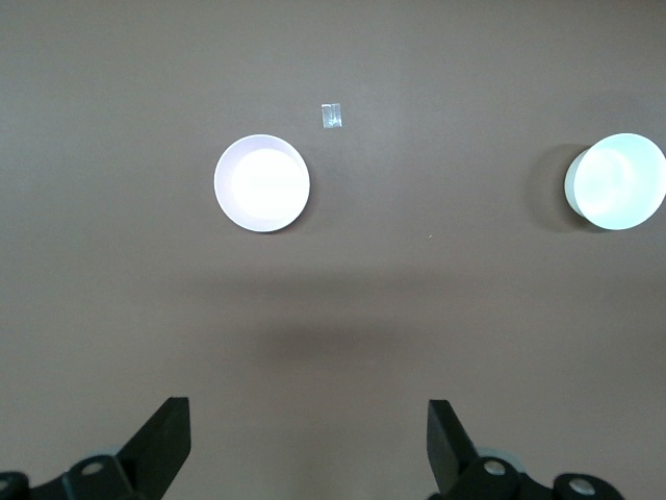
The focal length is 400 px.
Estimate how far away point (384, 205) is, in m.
0.545
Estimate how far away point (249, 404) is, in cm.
59.3
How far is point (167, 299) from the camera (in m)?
0.567
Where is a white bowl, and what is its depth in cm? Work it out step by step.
Location: (262, 179)
Opposite edges: (262, 134), (262, 231)
Size in the image = 231 − 134 = 97 px
Real size ≈ 12.5 cm
Distance = focal length × real size ÷ size in the image = 400 × 12.5 ÷ 97 = 51.5 cm
